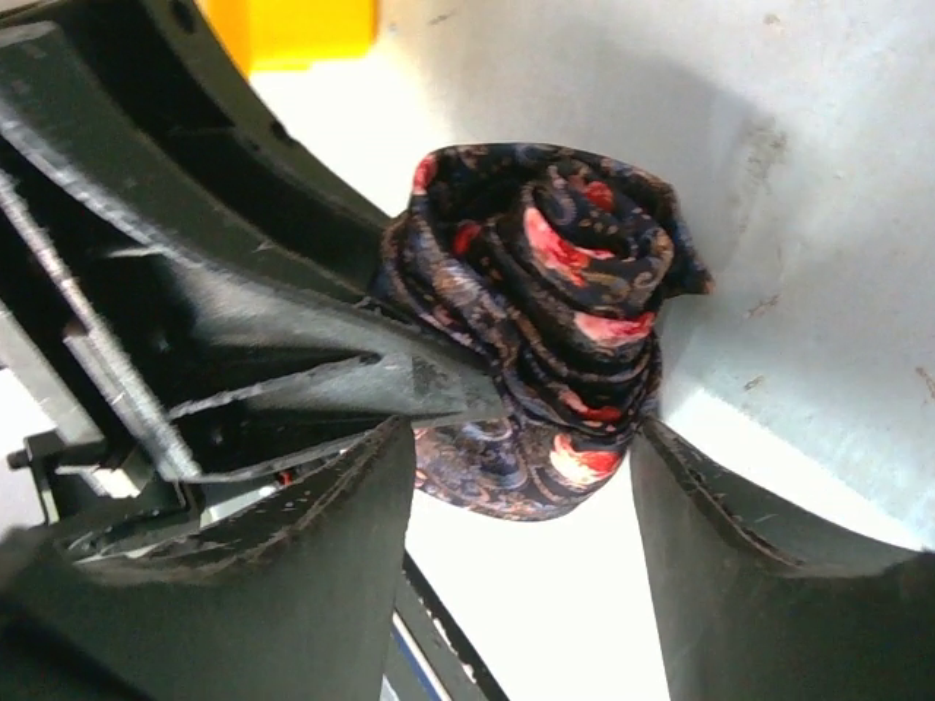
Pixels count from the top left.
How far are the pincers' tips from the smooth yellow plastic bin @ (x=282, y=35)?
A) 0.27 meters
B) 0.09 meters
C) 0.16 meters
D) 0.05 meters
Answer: C
